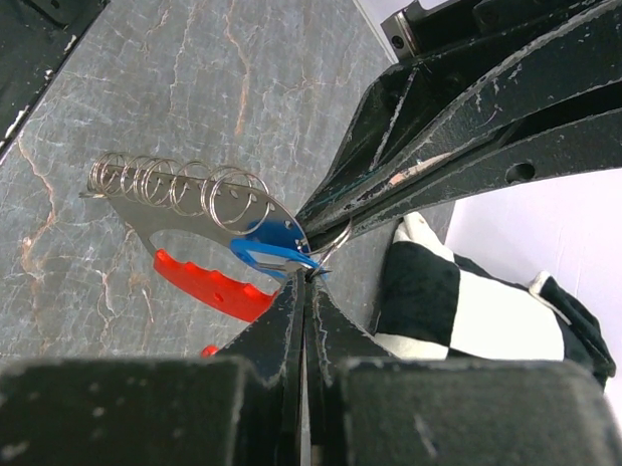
depth of the surface at (445, 273) = 62.1 centimeters.
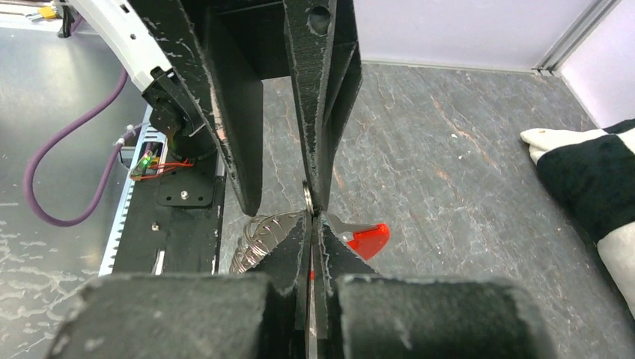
depth of the surface at (335, 235) = 10.9 centimeters.
